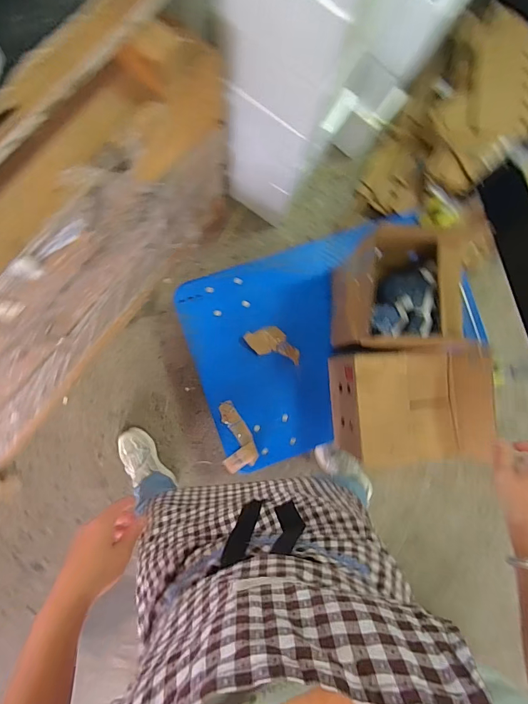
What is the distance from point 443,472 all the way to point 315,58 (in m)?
1.243

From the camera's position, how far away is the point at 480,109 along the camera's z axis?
1.095m

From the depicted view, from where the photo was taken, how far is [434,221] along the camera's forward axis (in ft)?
3.383

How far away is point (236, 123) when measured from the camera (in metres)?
0.828

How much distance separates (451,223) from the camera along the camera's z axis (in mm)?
1002

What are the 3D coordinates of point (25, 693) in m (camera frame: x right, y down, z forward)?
(-0.219, 0.313, 0.344)

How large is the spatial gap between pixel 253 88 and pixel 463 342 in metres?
0.709

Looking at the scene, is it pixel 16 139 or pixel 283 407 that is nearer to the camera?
pixel 16 139

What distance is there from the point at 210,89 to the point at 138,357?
809 millimetres

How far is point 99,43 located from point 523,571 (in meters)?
0.825

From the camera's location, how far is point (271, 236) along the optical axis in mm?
1242

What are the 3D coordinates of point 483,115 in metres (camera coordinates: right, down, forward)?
(0.662, -0.713, 1.085)

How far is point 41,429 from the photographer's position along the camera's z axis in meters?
1.181

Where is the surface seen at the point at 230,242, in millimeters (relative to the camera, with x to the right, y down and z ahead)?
(-114, -375, 1247)

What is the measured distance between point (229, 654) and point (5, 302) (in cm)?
58.8

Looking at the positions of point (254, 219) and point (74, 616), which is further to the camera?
point (254, 219)

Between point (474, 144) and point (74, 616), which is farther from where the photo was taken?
point (474, 144)

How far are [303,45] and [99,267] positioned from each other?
0.538m

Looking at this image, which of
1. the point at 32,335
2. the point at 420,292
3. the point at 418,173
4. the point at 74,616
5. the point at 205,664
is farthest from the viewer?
the point at 418,173

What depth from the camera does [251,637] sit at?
0.233m

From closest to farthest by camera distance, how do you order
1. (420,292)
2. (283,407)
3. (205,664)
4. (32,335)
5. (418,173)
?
1. (205,664)
2. (32,335)
3. (420,292)
4. (283,407)
5. (418,173)

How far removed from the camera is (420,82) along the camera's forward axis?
127.5 centimetres

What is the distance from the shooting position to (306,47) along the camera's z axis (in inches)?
23.03
